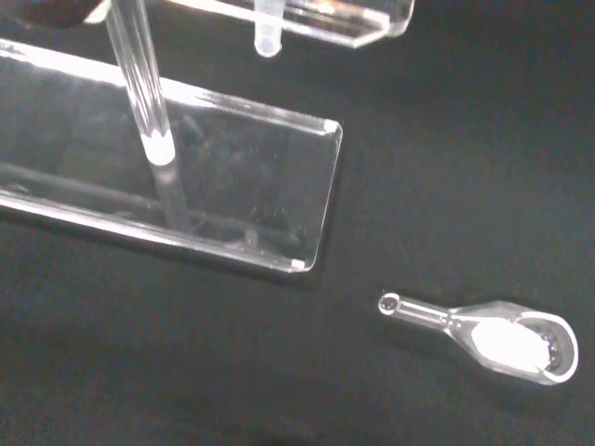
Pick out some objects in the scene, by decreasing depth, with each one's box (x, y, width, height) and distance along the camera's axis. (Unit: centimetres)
clear acrylic rack: [0, 0, 413, 272]; 32.8 cm
clear glass spoon: [378, 293, 200, 92]; 30.9 cm

